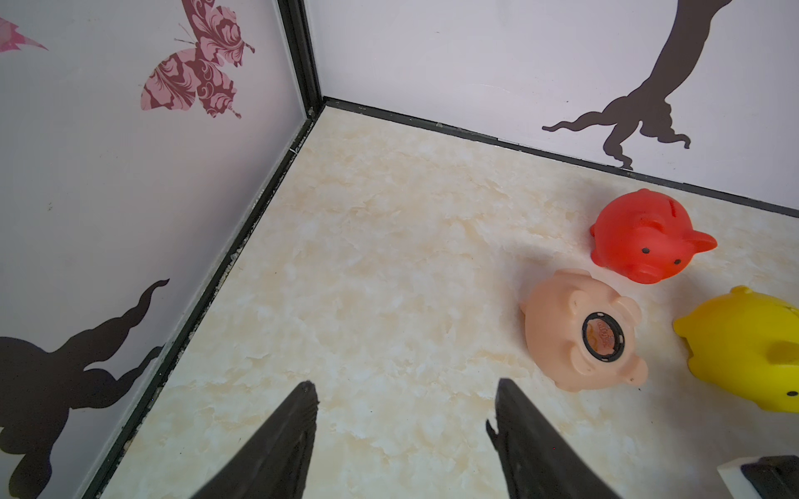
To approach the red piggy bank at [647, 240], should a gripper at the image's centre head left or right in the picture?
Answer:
Right
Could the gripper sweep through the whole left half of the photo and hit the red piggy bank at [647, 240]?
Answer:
No
